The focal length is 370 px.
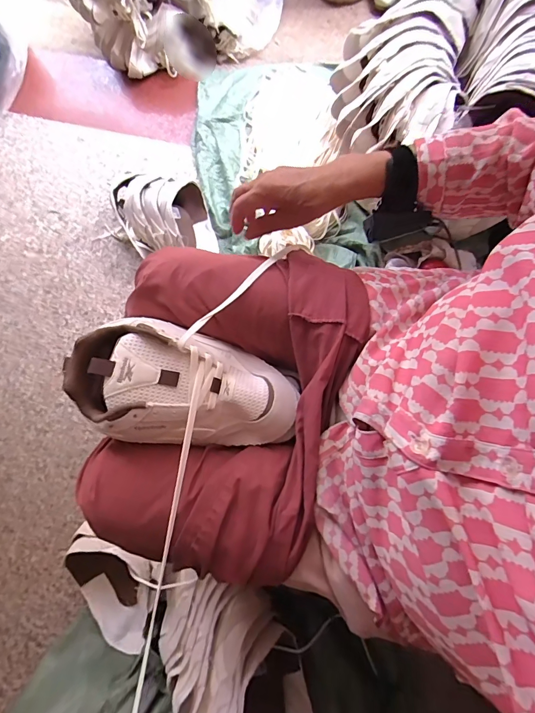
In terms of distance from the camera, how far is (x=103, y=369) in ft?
1.217

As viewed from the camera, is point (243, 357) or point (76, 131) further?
point (76, 131)

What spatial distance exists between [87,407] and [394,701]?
0.791 metres

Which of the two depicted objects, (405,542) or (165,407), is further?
(165,407)

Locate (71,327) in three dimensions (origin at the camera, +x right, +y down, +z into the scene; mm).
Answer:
(-463, -75, 898)

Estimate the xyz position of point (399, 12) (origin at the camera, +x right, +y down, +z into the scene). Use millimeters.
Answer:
(272, -709, 685)

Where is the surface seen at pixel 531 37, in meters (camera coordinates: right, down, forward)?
(0.485, -0.584, 0.604)

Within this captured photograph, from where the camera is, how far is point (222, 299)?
16.51 inches

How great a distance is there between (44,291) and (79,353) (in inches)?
26.12

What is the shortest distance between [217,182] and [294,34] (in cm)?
60.3

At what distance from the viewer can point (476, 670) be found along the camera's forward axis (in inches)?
9.89

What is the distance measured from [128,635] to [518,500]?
0.779m

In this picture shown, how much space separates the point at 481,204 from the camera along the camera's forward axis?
381 millimetres

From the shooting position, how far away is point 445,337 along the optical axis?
0.279 metres

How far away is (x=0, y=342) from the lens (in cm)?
90.7

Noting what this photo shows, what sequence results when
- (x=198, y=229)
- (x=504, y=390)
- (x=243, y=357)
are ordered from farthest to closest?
(x=198, y=229) > (x=243, y=357) > (x=504, y=390)

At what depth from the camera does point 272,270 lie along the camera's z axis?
42.3cm

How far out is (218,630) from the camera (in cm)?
63.5

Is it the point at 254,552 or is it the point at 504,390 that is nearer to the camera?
the point at 504,390

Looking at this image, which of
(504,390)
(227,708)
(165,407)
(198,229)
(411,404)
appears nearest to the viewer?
(504,390)

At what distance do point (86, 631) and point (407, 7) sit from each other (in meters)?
1.382

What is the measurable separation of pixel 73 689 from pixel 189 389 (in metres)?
0.612

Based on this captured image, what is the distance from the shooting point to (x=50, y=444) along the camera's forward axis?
870 mm
